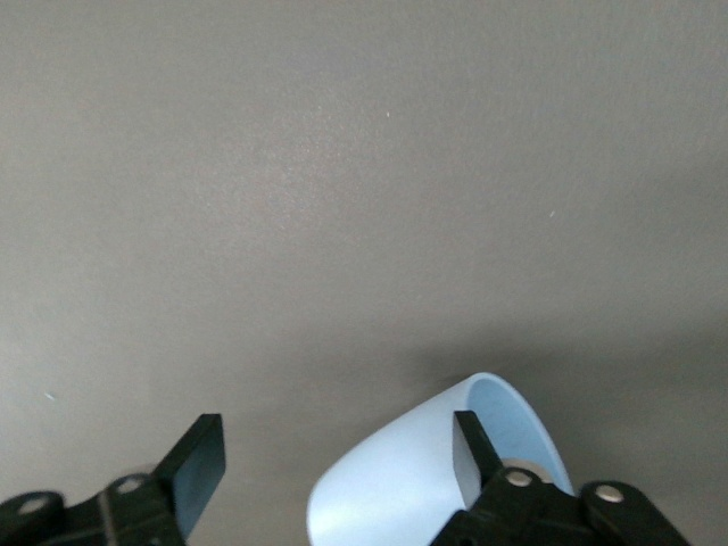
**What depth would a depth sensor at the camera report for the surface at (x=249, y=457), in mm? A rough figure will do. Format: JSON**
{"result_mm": 281}

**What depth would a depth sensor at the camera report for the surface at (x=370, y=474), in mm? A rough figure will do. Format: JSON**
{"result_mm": 185}

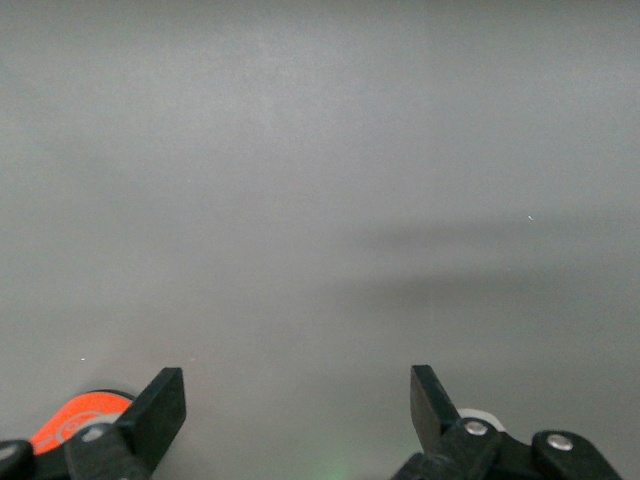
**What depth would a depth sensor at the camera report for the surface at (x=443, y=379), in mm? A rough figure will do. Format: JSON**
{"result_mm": 600}

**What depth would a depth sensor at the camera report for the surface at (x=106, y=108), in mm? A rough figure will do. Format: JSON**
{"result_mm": 528}

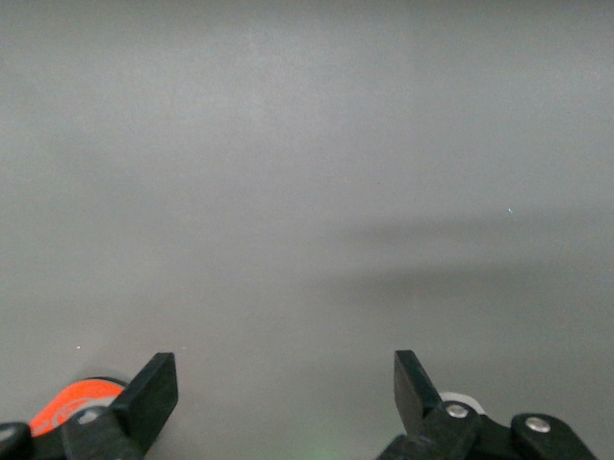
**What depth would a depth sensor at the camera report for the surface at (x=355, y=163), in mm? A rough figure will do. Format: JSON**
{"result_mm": 529}

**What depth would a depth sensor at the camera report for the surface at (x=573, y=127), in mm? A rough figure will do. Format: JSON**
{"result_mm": 497}

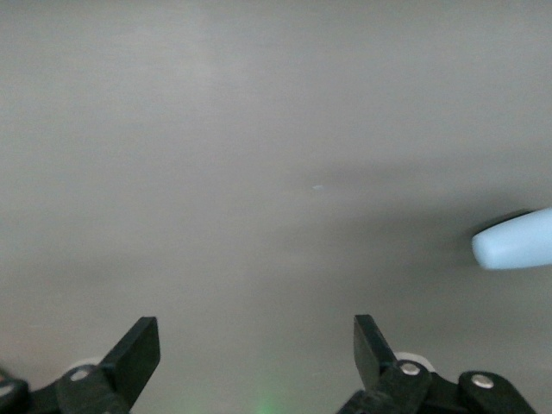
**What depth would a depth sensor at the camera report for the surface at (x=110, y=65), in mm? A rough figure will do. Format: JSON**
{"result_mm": 451}

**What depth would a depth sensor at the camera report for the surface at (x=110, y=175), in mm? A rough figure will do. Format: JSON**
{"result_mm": 499}

